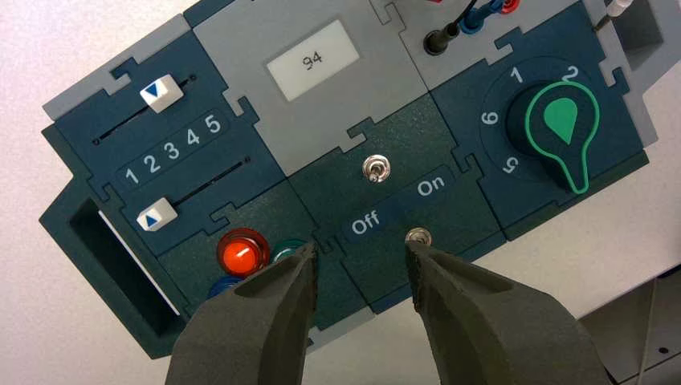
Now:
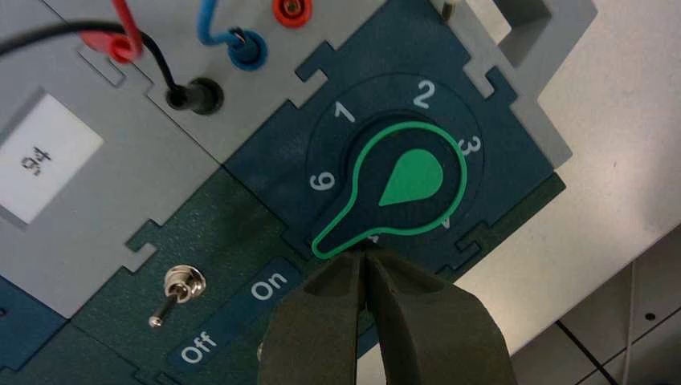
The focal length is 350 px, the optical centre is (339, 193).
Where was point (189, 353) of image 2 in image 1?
[358, 225]
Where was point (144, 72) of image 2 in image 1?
[403, 19]
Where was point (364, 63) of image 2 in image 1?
[538, 46]
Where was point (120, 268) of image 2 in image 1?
[336, 147]
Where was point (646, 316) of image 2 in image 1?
[659, 349]
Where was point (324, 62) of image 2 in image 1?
[514, 40]
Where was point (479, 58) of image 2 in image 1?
[611, 59]
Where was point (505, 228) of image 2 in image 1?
[600, 182]
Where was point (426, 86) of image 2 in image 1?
[573, 69]
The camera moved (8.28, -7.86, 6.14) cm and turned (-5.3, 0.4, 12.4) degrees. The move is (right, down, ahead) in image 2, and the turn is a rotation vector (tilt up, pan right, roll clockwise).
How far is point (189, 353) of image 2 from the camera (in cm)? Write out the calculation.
Match in image 1: (358, 225)
Lens distortion: small
Corrected for the turn = (358, 225) rotated by (5.3, -0.4, -12.4) degrees = (358, 188)
Disparity in x = 358 - 189 = 169 px
Pixels from centre = 358 - 339 = 19 px
Depth = (focal length · move right - pixels from centre · move ahead) / disparity = (350 · 8.28 - 19 · 6.14) / 169 = (2898 - 116.66) / 169 = 2781.34 / 169 = 16.5 cm
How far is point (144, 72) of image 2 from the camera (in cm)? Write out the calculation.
Match in image 1: (403, 19)
Lens distortion: small
Corrected for the turn = (403, 19) rotated by (5.3, -0.4, -12.4) degrees = (359, -33)
Disparity in x = 359 - 144 = 215 px
Pixels from centre = 359 - 339 = 20 px
Depth = (focal length · move right - pixels from centre · move ahead) / disparity = (350 · 8.28 - 20 · 6.14) / 215 = (2898 - 122.8) / 215 = 2775.2 / 215 = 12.9 cm
